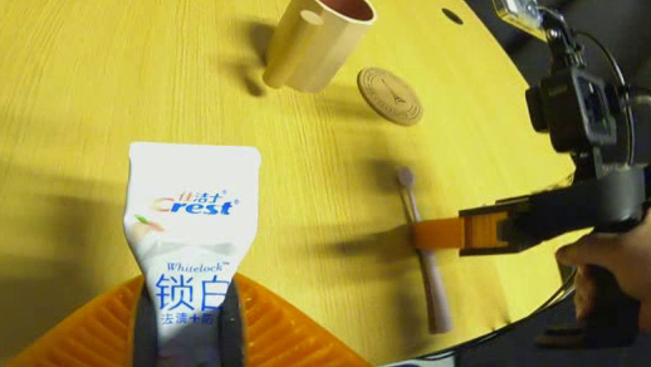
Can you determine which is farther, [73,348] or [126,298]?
[126,298]

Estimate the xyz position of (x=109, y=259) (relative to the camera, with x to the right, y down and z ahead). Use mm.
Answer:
(-128, 59, 221)

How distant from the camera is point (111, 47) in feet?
0.96

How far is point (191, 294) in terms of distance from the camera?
0.400ft

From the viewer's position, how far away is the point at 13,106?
22.1cm

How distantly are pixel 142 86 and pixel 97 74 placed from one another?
40 millimetres

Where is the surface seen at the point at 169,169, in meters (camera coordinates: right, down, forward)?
(-0.052, -0.005, 0.128)

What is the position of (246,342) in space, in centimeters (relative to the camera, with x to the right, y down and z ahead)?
(-1.8, 5.2, 10.6)

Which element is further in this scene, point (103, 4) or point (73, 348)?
point (103, 4)

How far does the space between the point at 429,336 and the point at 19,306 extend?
31.1 centimetres

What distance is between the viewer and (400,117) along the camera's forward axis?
448mm

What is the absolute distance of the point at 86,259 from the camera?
0.21 meters

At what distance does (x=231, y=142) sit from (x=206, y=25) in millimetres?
163

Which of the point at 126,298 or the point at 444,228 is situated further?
the point at 444,228

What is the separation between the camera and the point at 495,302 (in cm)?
39.0

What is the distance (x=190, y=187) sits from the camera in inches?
5.06

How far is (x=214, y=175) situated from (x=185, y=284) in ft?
0.14

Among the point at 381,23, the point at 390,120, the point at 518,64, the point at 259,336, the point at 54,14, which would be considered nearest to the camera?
the point at 259,336

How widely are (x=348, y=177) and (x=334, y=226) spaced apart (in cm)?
5.8

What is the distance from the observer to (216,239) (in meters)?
0.13

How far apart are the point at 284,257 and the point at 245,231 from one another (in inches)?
6.52

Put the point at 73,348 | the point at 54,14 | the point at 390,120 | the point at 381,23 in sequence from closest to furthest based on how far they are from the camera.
the point at 73,348, the point at 54,14, the point at 390,120, the point at 381,23

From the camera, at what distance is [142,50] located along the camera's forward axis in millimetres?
311
